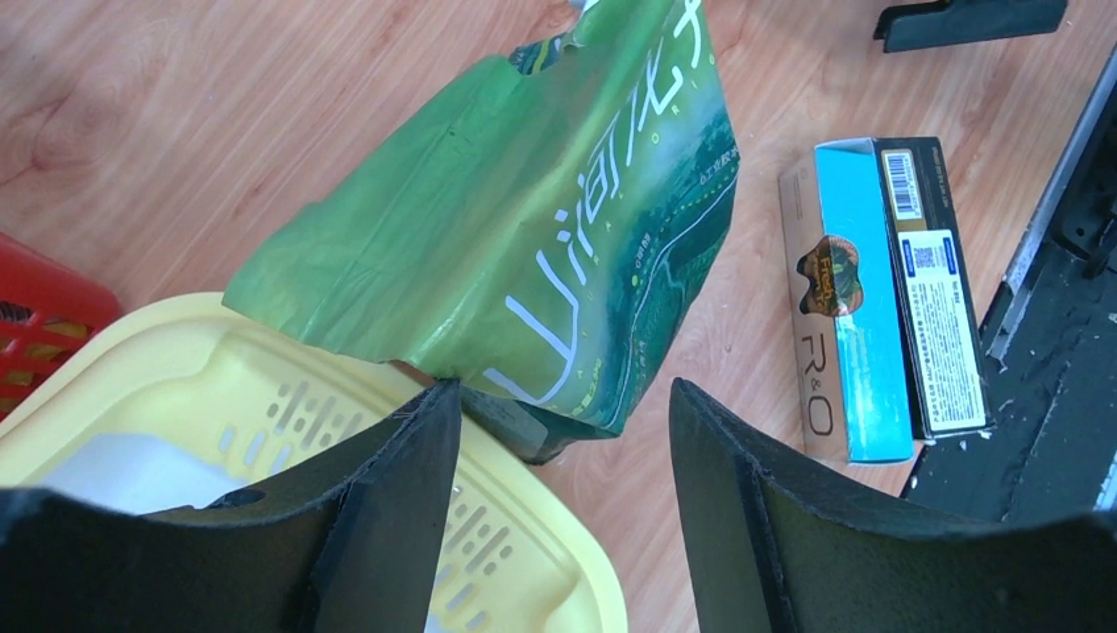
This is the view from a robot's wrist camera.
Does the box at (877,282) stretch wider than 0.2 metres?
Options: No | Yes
No

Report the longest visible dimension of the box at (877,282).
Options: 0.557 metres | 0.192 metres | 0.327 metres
0.192 metres

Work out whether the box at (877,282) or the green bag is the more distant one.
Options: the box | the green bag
the box

